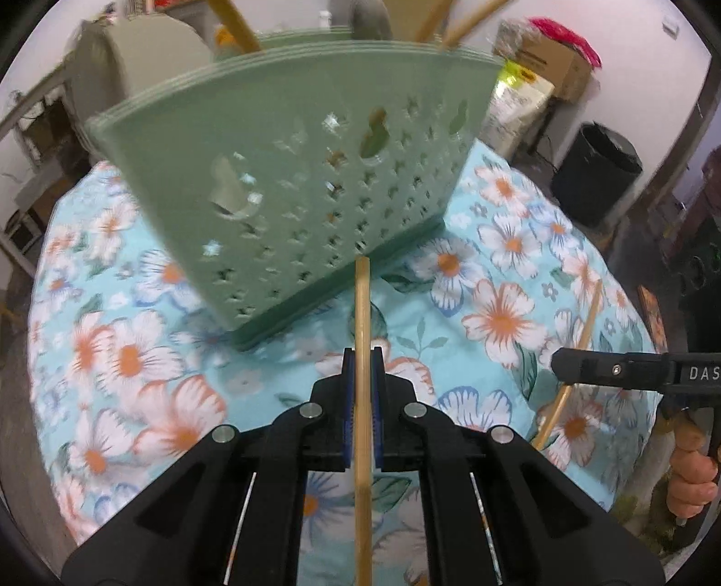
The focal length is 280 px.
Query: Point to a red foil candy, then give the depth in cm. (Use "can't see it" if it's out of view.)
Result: can't see it
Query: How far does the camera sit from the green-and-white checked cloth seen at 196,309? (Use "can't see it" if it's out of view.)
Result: can't see it
